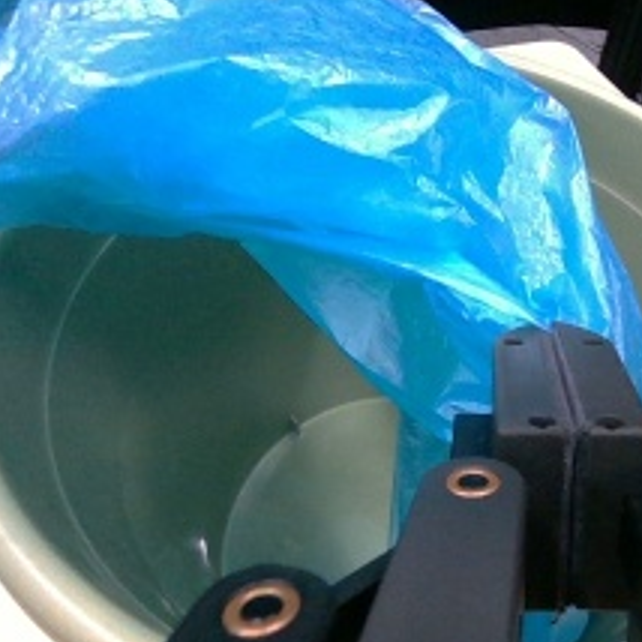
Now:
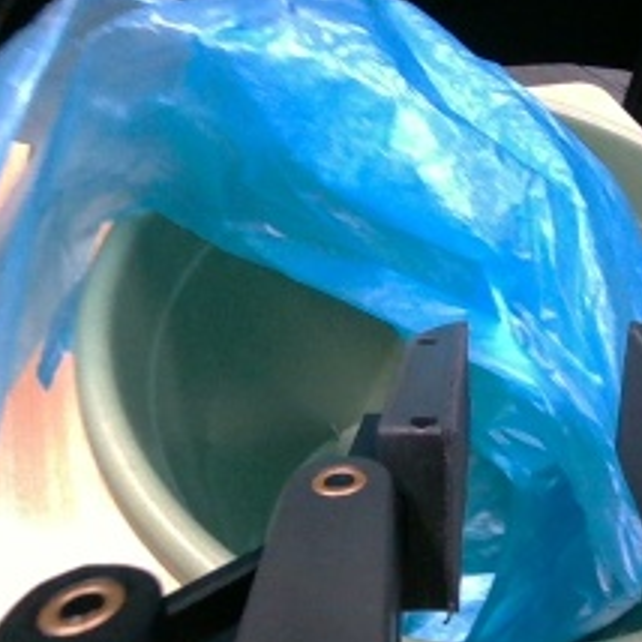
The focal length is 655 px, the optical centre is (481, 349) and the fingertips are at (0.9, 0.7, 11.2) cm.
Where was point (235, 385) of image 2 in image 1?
[157, 387]
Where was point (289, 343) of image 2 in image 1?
[220, 338]
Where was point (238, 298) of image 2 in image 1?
[155, 293]
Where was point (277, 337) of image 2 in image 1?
[205, 330]
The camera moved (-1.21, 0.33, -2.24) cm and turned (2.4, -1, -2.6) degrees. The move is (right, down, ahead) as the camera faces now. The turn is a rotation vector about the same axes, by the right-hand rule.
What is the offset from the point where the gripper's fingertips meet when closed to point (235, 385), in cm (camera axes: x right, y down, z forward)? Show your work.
In image 1: (157, 387)
Lens distortion: small
Without the rotation = (157, 387) rotated by (-2.4, 1, 2.6) degrees = (168, 400)
Parallax in x = 168 - 235 = -67 px
Pixels from centre = 168 - 481 = -313 px
Depth = (focal length * move right - pixels from centre * move ahead) / parallax = (655 * (-1.21) - (-313) * (-2.24)) / (-67) = (-792.55 - 701.12) / (-67) = -1493.67 / (-67) = 22.3 cm
Right of the camera = (x - centre x) * depth / focal length = (235 - 481) * 22.3 / 655 = -8.4 cm
Down from the camera = (y - centre y) * depth / focal length = (385 - 349) * 22.3 / 655 = 1.2 cm
Offset = (right, down, depth) - fingertips = (-8.4, 1.2, 22.3) - (0.9, 0.7, 11.2) = (-9.3, 0.5, 11.1) cm
Between the fingers? no
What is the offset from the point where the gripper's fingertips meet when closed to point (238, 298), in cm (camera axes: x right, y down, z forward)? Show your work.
In image 1: (155, 293)
Lens distortion: small
Without the rotation = (155, 293) rotated by (-2.4, 1, 2.6) degrees = (172, 307)
Parallax in x = 172 - 238 = -66 px
Pixels from centre = 172 - 481 = -309 px
Depth = (focal length * move right - pixels from centre * move ahead) / parallax = (655 * (-1.21) - (-309) * (-2.24)) / (-66) = (-792.55 - 692.16) / (-66) = -1484.71 / (-66) = 22.5 cm
Right of the camera = (x - centre x) * depth / focal length = (238 - 481) * 22.5 / 655 = -8.3 cm
Down from the camera = (y - centre y) * depth / focal length = (298 - 349) * 22.5 / 655 = -1.8 cm
Offset = (right, down, depth) - fingertips = (-8.3, -1.8, 22.5) - (0.9, 0.7, 11.2) = (-9.2, -2.5, 11.3) cm
Between the fingers? no
